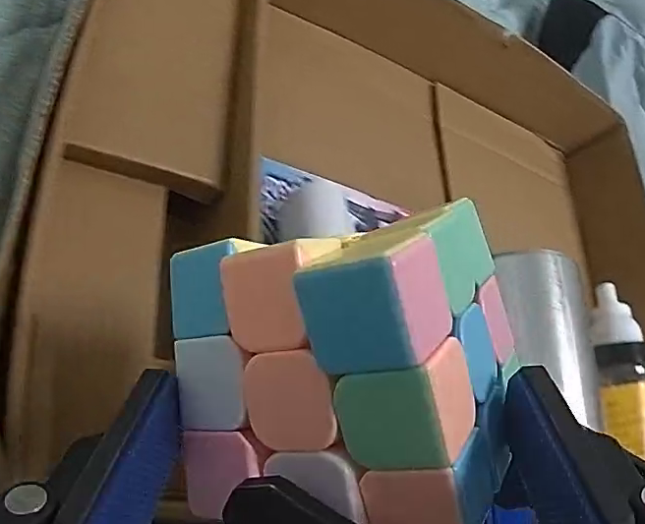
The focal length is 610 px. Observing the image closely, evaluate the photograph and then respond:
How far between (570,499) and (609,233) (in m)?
0.506

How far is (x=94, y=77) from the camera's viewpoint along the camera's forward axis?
0.247 m

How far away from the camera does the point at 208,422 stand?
11.9 cm

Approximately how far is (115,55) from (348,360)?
213 mm

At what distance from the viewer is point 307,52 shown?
1.381 feet

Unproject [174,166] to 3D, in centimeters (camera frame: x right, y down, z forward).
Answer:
(-6.5, -4.1, 25.6)

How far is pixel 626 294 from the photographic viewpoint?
19.49 inches

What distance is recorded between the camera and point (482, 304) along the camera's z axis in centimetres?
12.6

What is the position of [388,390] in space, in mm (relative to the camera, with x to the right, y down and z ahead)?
(11, 22, 102)

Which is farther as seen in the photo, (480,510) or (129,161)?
(129,161)

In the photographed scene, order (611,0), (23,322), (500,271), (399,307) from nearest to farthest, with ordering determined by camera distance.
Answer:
(399,307) < (23,322) < (500,271) < (611,0)

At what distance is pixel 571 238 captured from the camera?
53.8 centimetres

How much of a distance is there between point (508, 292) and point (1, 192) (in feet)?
0.868

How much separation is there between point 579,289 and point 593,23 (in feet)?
1.443

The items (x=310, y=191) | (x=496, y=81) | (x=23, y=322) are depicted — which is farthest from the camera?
(x=496, y=81)

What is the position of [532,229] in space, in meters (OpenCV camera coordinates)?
(0.181, -0.026, 0.501)

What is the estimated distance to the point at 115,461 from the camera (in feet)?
0.292

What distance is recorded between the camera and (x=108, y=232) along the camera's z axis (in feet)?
0.788

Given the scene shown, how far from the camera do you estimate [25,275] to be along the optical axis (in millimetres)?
181

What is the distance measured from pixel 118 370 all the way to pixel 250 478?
130 millimetres

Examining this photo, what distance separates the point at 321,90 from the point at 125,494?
363 mm

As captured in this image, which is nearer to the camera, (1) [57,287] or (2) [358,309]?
(2) [358,309]

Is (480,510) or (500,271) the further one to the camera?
(500,271)
